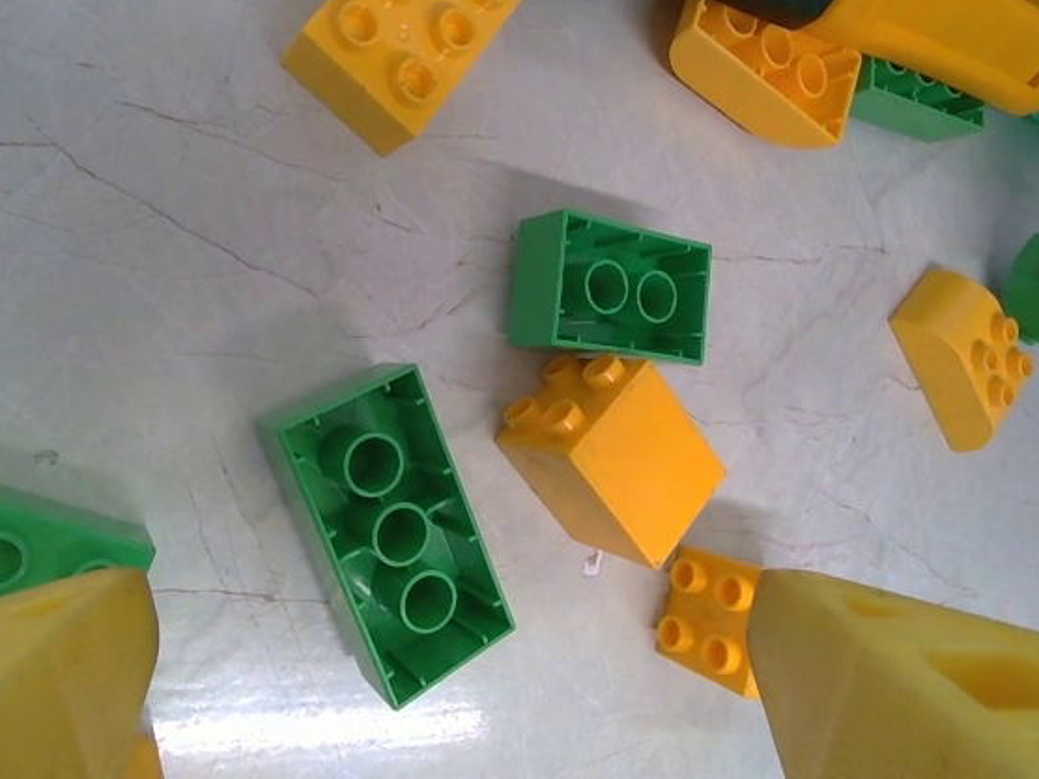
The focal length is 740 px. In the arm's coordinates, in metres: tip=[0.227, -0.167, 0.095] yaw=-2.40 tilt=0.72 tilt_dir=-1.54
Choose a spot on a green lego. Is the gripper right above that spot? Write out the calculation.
Green lego: at (597, 284)
Spot straight below the gripper: (299, 529)
Offset right in the image ≈ 0.075 m
Offset up in the image ≈ 0.054 m
Image right, in the arm's axes = (cos(yaw), sin(yaw)) = (cos(-2.40), sin(-2.40)) = (-0.737, -0.675)
Image up, in the arm's axes = (-sin(yaw), cos(yaw)) = (0.675, -0.737)
Move = offset right · image right + offset up · image up = 0.075 · (-0.737, -0.675) + 0.054 · (0.675, -0.737) = (-0.019, -0.090) m
Target = tip + move = (0.227, -0.167) + (-0.019, -0.090) = (0.208, -0.257) m
Length of the move = √((-0.019)² + (-0.090)²) = 0.092 m
Lined up (within 0.02 m)? 0.092 ≥ 0.02, so no
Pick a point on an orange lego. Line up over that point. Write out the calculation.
Orange lego: at (406, 27)
Spot straight below the gripper: (299, 529)
Offset right in the image ≈ 0.020 m
Offset up in the image ≈ 0.105 m
Image right, in the arm's axes = (cos(yaw), sin(yaw)) = (cos(-2.40), sin(-2.40)) = (-0.737, -0.675)
Image up, in the arm's axes = (-sin(yaw), cos(yaw)) = (0.675, -0.737)
Move = offset right · image right + offset up · image up = 0.020 · (-0.737, -0.675) + 0.105 · (0.675, -0.737) = (0.056, -0.091) m
Target = tip + move = (0.227, -0.167) + (0.056, -0.091) = (0.283, -0.258) m
Length of the move = √(0.056² + (-0.091)²) = 0.107 m
Lined up before the move (within 0.02 m)? 0.107 ≥ 0.02, so no
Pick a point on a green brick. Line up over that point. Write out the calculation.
Green brick: at (903, 101)
Spot straight below the gripper: (299, 529)
Offset right in the image ≈ 0.191 m
Offset up in the image ≈ 0.118 m
Image right, in the arm's axes = (cos(yaw), sin(yaw)) = (cos(-2.40), sin(-2.40)) = (-0.737, -0.675)
Image up, in the arm's axes = (-sin(yaw), cos(yaw)) = (0.675, -0.737)
Move = offset right · image right + offset up · image up = 0.191 · (-0.737, -0.675) + 0.118 · (0.675, -0.737) = (-0.061, -0.216) m
Target = tip + move = (0.227, -0.167) + (-0.061, -0.216) = (0.166, -0.383) m
Length of the move = √((-0.061)² + (-0.216)²) = 0.224 m
Lined up before the move (within 0.02 m)? 0.224 ≥ 0.02, so no
